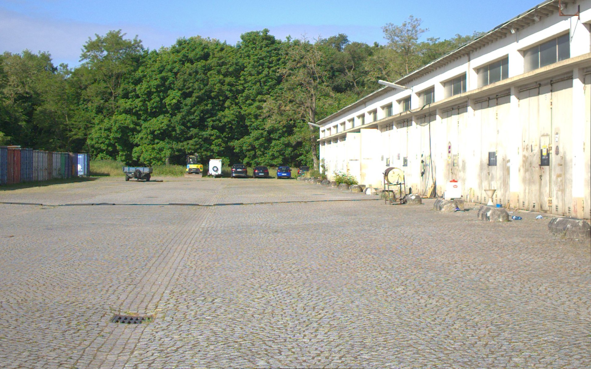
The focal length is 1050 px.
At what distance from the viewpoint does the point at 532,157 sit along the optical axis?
3142 centimetres

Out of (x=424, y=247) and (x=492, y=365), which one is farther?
(x=424, y=247)

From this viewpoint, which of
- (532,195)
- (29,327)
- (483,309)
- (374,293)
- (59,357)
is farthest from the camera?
(532,195)

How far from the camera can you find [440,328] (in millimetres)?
9716

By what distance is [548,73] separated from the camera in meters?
29.0

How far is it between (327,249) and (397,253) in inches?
54.4

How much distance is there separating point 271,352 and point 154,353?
101 cm

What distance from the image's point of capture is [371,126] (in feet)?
231

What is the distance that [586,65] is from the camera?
26.1 meters

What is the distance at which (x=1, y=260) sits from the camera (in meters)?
16.2

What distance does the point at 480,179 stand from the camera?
37904 mm

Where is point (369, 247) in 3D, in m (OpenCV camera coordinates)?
(1.35, 1.17, 18.81)

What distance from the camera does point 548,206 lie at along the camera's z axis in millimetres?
29767

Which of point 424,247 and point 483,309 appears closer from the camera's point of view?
point 483,309

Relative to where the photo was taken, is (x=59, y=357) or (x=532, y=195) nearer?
(x=59, y=357)

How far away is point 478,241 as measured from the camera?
1964 cm

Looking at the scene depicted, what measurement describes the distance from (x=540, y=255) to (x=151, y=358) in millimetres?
9467

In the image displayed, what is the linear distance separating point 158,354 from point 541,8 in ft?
72.7

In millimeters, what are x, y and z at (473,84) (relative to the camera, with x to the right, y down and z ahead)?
(6821, -3632, 39914)

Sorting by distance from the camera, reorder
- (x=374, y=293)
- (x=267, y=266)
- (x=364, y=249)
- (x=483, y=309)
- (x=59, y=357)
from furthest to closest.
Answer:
(x=364, y=249) > (x=267, y=266) > (x=374, y=293) > (x=483, y=309) > (x=59, y=357)

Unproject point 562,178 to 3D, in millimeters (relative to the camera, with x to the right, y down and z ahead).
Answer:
(7266, -63, 28441)

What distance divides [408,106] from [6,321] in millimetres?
46576

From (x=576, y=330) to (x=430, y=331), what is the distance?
1.28 metres
